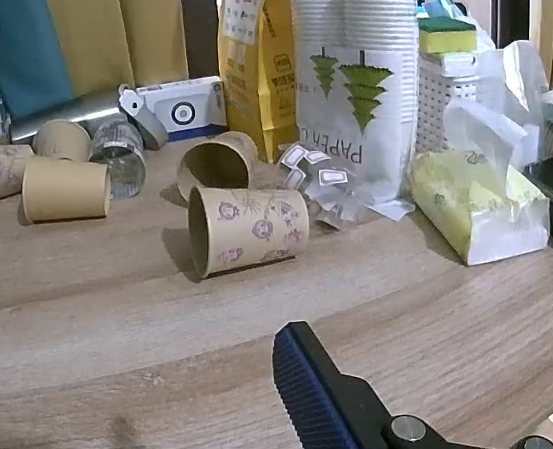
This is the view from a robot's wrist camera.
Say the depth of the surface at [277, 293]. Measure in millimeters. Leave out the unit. 372
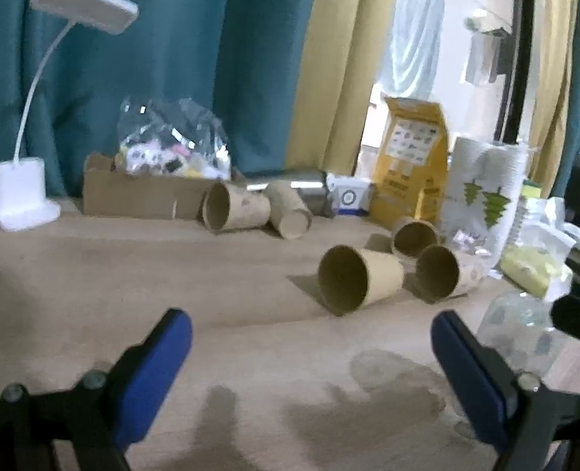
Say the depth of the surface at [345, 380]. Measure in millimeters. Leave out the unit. 235
